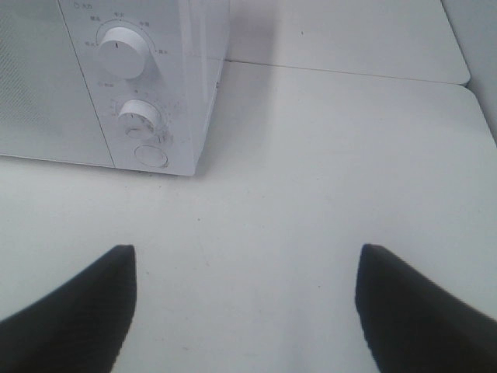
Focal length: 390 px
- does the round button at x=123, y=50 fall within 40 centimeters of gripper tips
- Yes.
